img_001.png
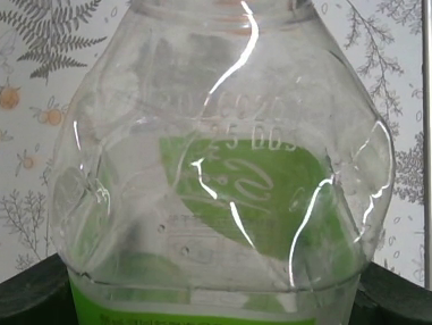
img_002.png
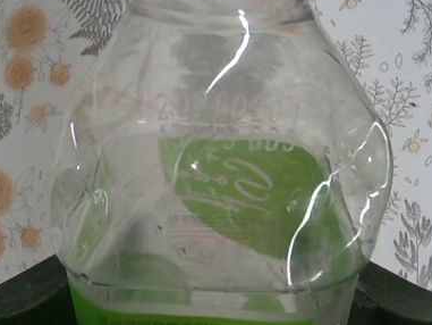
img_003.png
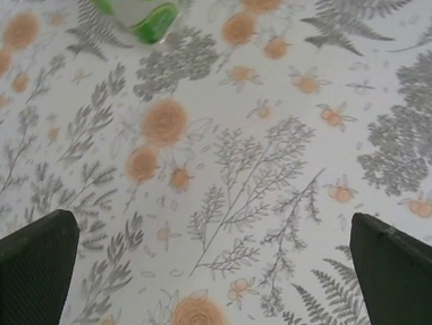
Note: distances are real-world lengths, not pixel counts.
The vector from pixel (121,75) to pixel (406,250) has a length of 0.35 m.
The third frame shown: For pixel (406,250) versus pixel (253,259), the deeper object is pixel (253,259).
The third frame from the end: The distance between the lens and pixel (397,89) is 0.34 m.
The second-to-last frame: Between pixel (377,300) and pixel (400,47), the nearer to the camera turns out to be pixel (377,300).
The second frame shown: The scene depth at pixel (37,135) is 0.37 m.
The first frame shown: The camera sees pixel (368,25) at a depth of 0.35 m.
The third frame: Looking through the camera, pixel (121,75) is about 0.42 m away.
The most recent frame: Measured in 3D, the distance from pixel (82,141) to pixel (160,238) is 0.12 m.
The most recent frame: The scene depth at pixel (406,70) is 0.36 m.
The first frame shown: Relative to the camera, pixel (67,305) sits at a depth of 0.08 m.
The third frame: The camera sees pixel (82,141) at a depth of 0.41 m.
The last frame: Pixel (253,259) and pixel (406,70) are 0.19 m apart.
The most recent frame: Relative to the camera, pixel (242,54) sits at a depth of 0.39 m.
